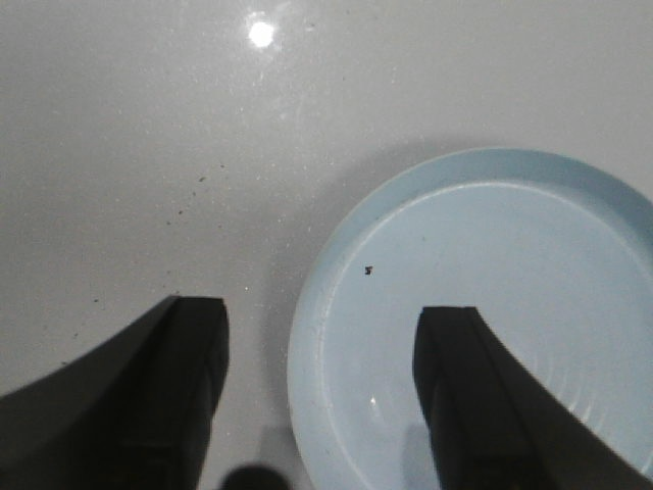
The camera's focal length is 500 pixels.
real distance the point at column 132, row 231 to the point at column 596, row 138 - 222 millimeters
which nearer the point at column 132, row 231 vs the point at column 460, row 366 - the point at column 460, row 366
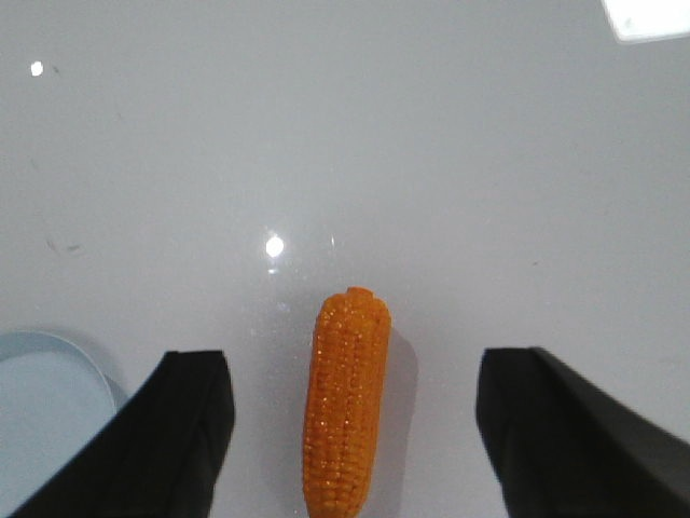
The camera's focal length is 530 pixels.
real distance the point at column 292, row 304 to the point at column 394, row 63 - 232 millimeters
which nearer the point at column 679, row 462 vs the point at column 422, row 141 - the point at column 679, row 462
